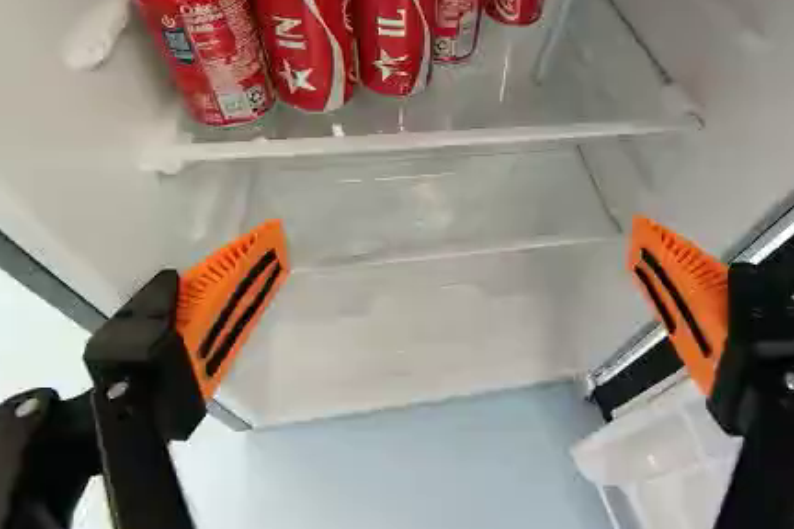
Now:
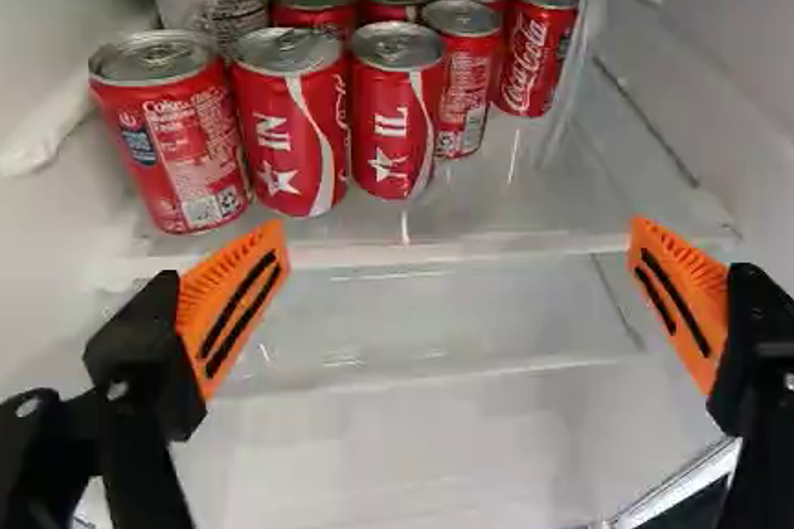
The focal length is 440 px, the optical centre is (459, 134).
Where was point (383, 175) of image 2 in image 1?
[387, 74]
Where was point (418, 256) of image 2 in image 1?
[420, 141]
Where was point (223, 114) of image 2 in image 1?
[246, 18]
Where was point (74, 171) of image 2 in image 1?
[125, 68]
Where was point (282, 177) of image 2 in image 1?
[300, 74]
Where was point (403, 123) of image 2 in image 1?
[402, 24]
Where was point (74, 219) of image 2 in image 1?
[130, 110]
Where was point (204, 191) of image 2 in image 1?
[236, 88]
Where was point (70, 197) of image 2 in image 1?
[125, 92]
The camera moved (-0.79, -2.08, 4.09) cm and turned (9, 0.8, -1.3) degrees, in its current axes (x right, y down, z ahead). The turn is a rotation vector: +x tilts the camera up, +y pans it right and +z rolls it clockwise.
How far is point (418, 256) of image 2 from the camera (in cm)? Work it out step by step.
Same point in image 1: (420, 141)
Lens distortion: small
Without the rotation = (420, 141) rotated by (-9, -0.8, 1.3) degrees = (412, 210)
Shift in y = 210 - 256 = -46 px
Pixels from centre = 210 - 134 = 76 px
Depth = (focal length * move down - pixels from centre * move ahead) / shift = (440 * (-2.08) - 76 * 4.09) / (-46) = (-915.2 - 310.84) / (-46) = -1226.04 / (-46) = 26.7 cm
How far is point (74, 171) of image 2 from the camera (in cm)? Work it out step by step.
Same point in image 1: (125, 68)
Lens distortion: small
Without the rotation = (125, 68) rotated by (-9, -0.8, 1.3) degrees = (120, 130)
Shift in x = 120 - 74 = 46 px
Pixels from centre = 120 - 459 = -339 px
Depth = (focal length * move right - pixels from centre * move ahead) / shift = (440 * (-0.79) - (-339) * 4.09) / 46 = (-347.6 - (-1386.51)) / 46 = 1038.91 / 46 = 22.6 cm
